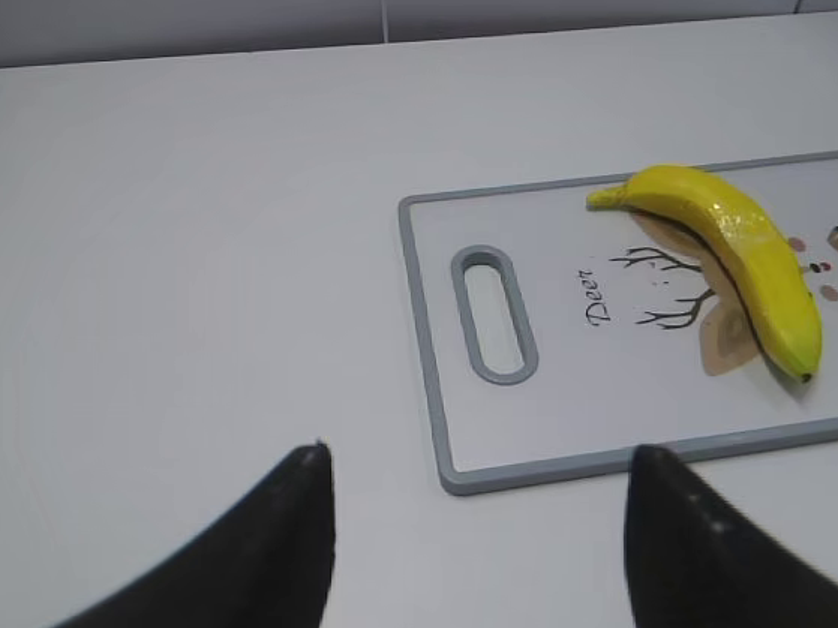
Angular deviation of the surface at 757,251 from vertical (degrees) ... 76
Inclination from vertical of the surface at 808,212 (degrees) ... 90
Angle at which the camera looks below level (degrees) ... 50
